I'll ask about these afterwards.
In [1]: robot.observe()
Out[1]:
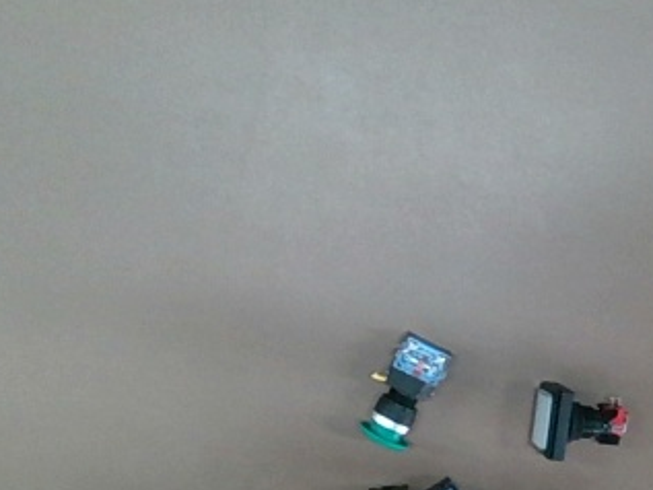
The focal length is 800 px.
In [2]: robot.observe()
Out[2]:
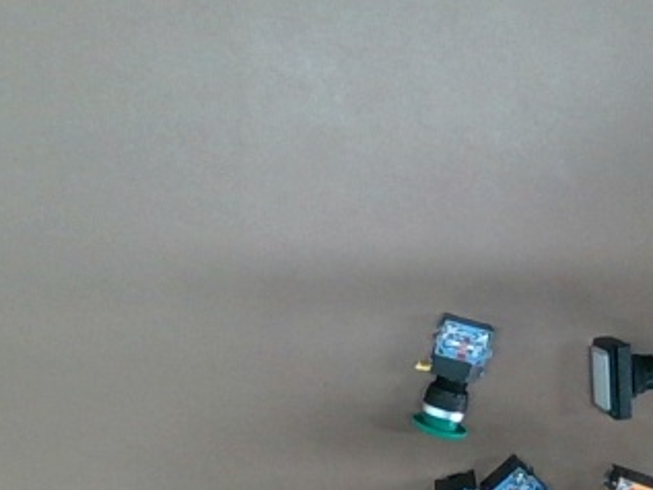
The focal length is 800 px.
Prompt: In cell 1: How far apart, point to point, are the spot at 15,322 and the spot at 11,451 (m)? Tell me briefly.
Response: Approximately 0.095 meters.

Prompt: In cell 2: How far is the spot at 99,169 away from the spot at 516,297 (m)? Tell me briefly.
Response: About 0.281 meters apart.

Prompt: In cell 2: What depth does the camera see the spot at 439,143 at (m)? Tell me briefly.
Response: 0.514 meters from the camera.

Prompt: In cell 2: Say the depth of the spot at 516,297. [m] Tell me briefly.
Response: Depth: 0.517 meters.

